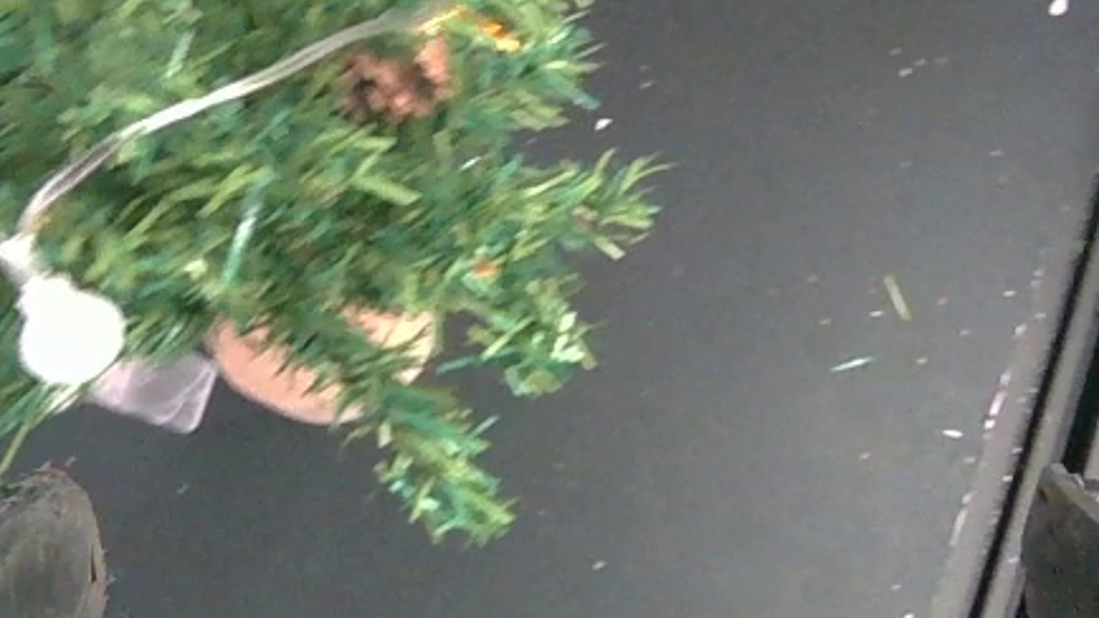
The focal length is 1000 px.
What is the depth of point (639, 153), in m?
0.500
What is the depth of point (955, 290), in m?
0.472
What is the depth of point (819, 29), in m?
0.522
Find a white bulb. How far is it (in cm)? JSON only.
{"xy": [69, 343], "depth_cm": 17.0}
